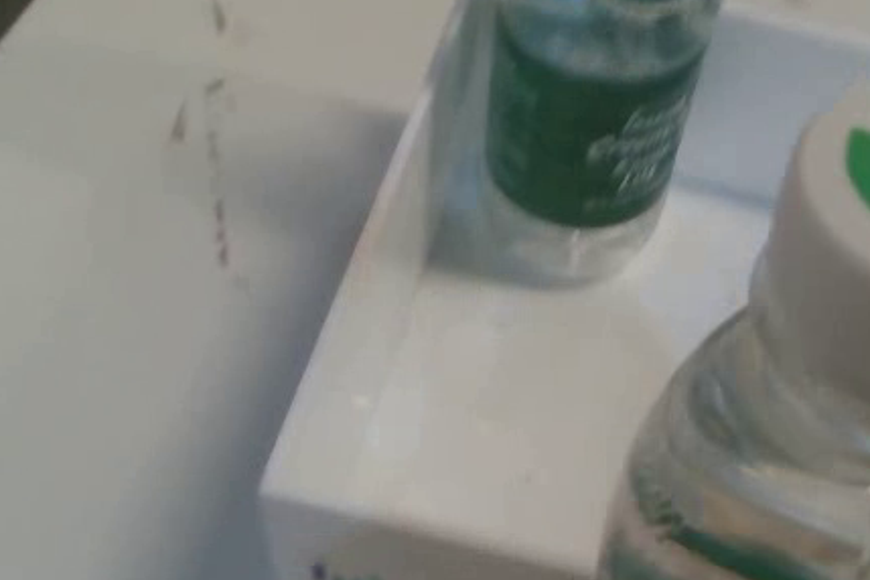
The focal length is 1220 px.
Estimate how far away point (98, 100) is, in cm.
41.9
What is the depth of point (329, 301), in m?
0.390
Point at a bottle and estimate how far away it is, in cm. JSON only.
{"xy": [603, 29], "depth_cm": 30.8}
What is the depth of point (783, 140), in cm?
40.5
